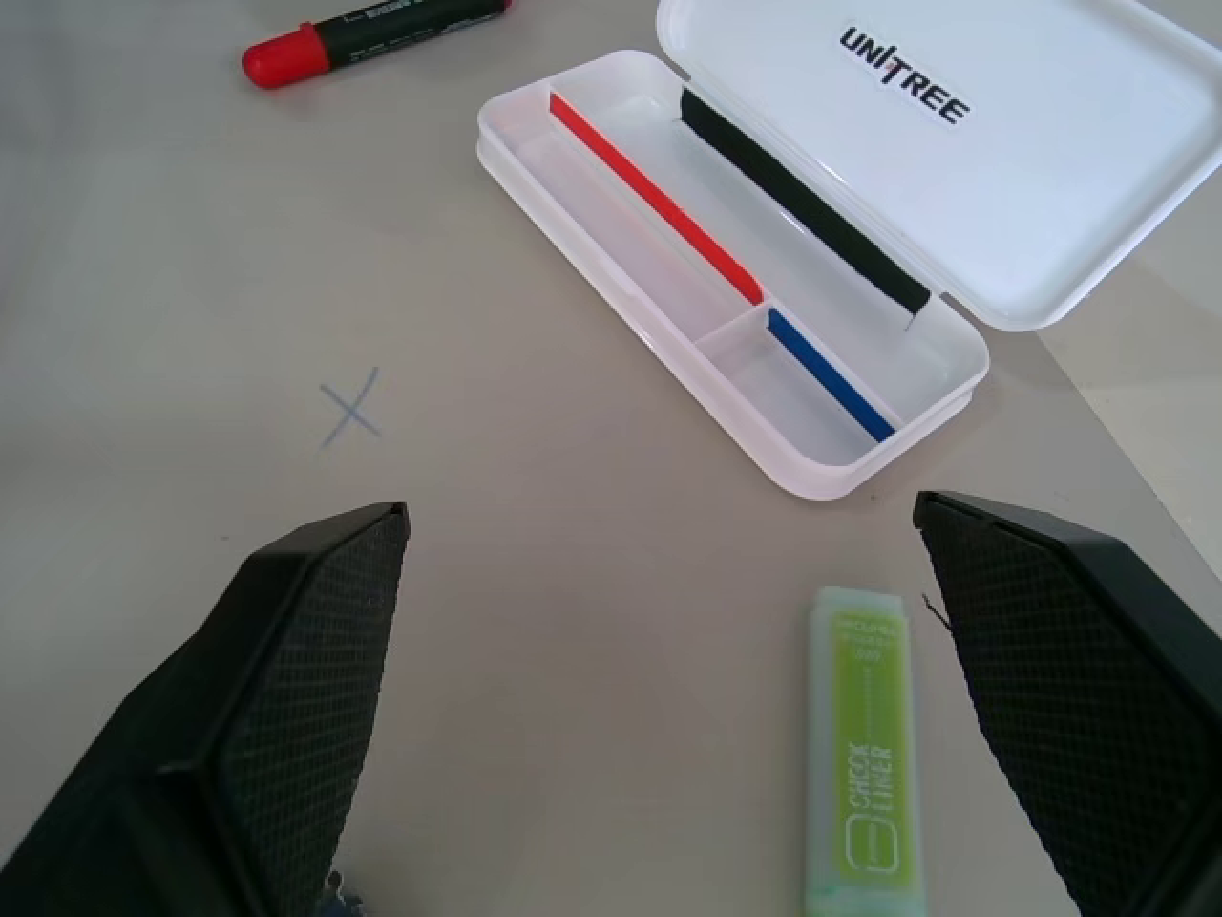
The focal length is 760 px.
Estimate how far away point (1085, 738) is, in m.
0.07
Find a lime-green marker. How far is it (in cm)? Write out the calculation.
Pixel: (867, 772)
Endpoints: (808, 752), (911, 752)
Apparent size = 911 - 808 = 103 px
Physical size ≈ 2.4 cm
Distance = focal length × physical size / apparent size = 760 × 2.4 / 103 = 17.7 cm
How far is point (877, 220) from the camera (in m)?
0.27
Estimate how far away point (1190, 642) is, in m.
0.06
